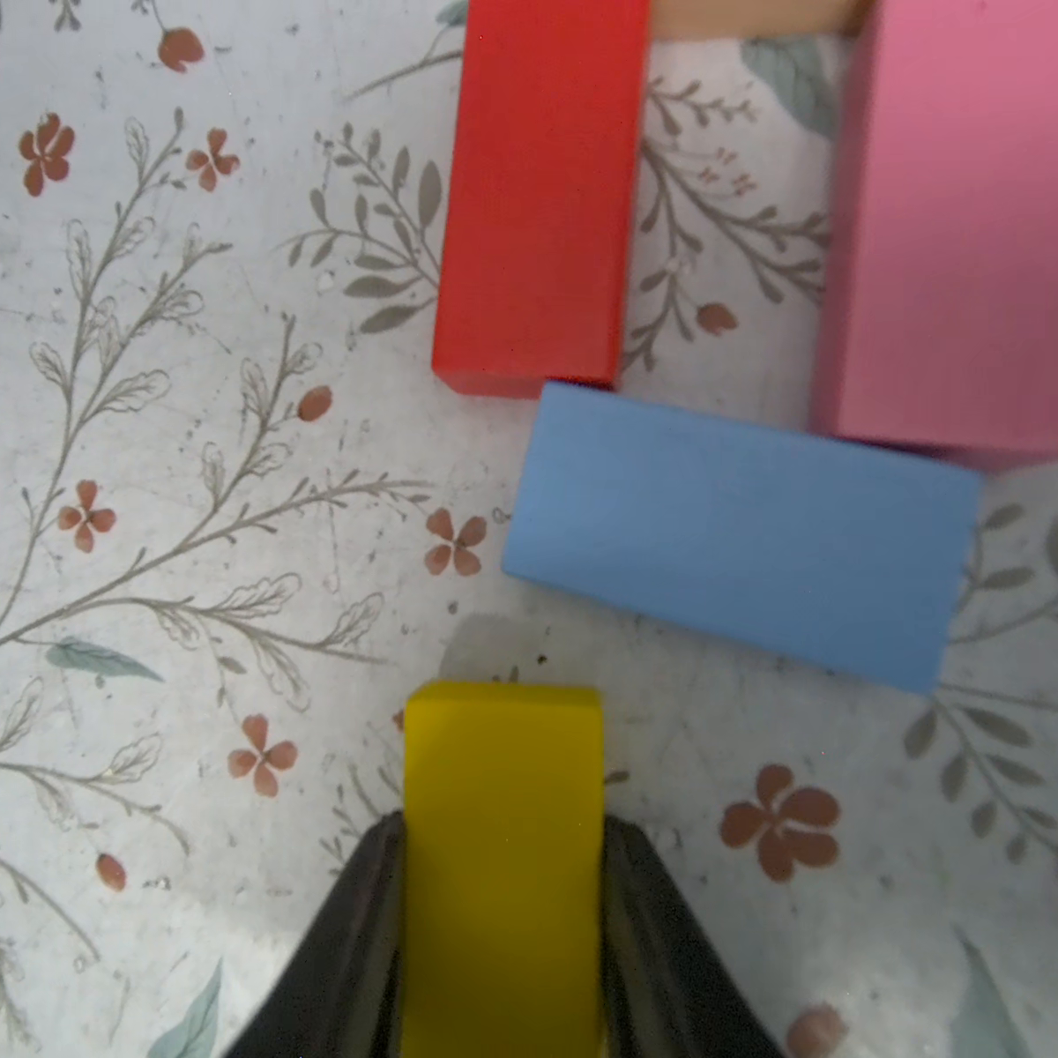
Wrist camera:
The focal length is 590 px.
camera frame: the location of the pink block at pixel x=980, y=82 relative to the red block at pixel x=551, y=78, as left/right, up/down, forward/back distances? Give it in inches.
2 inches to the right / 0 inches down / 1 inch back

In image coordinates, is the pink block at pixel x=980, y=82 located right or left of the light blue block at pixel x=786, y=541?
right

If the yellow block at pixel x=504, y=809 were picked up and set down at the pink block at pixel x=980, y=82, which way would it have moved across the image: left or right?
right

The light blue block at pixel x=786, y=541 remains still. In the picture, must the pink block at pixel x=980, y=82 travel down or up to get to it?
down

